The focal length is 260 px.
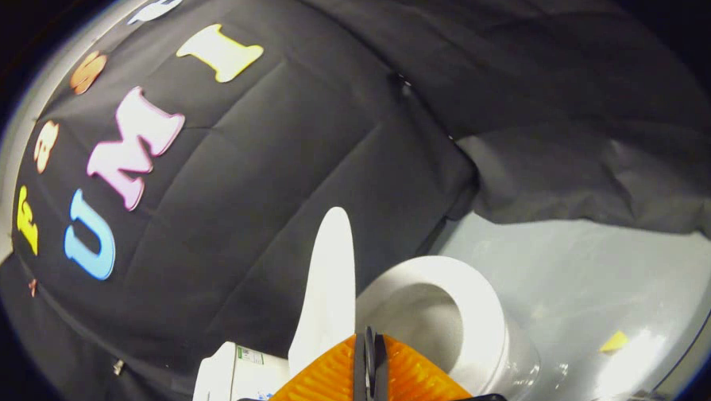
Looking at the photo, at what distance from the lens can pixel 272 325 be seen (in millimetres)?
722

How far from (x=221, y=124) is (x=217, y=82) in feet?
0.487

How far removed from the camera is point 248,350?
42.0 cm

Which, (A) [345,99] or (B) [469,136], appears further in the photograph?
(B) [469,136]

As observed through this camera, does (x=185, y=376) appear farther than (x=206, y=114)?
Yes

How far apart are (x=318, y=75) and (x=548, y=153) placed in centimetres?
66.2

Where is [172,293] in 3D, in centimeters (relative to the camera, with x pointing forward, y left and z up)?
(63.4, 59.7, -31.0)

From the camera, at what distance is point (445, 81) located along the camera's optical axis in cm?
62.7

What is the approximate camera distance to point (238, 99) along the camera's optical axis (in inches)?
23.39

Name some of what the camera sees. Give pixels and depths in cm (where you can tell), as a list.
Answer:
- tank (230, 388): 28.6 cm
- seat ring (468, 310)
- glossy pale floor (595, 278)

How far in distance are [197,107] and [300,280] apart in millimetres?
642

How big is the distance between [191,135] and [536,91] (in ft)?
2.852

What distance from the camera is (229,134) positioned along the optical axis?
607 mm

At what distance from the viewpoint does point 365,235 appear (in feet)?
2.426

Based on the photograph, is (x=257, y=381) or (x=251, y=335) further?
(x=251, y=335)

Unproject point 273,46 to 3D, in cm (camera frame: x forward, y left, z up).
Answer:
(58.4, 23.4, 50.5)

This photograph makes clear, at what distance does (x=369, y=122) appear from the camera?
0.689 metres

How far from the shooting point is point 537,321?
1.296 ft
